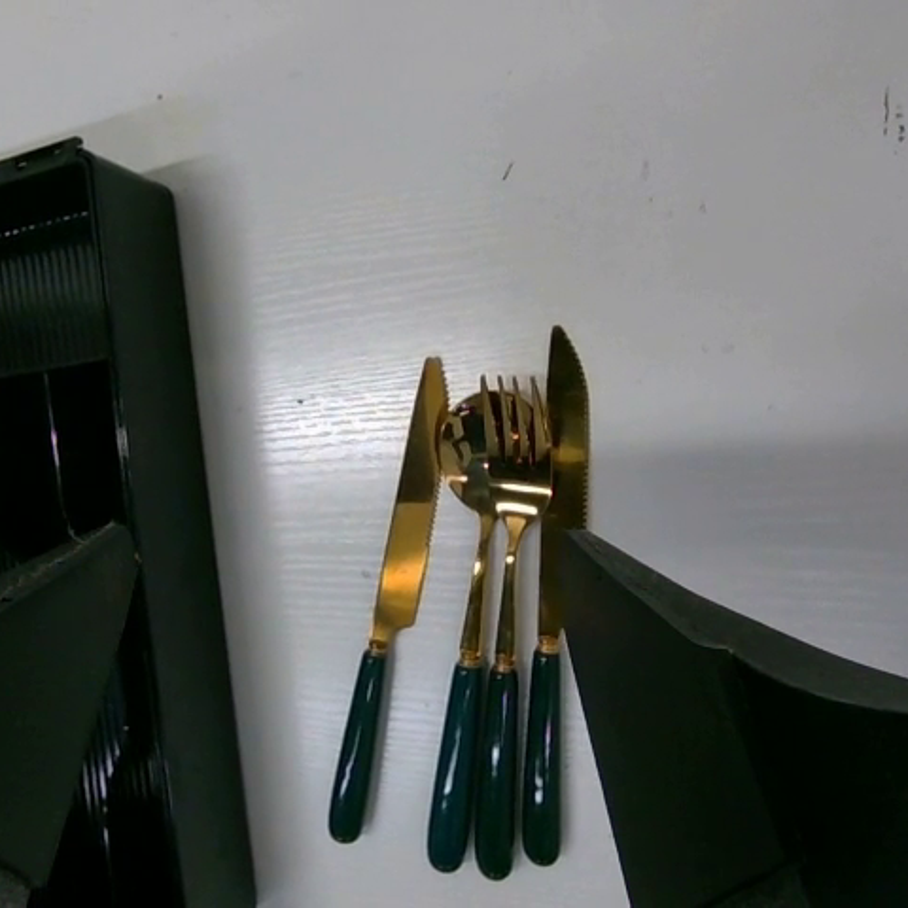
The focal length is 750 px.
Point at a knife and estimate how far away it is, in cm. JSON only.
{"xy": [405, 557], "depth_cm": 28.8}
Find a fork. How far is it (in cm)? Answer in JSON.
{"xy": [519, 443], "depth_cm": 25.9}
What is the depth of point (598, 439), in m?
0.261
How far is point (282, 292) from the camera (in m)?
0.300
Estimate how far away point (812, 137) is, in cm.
23.2
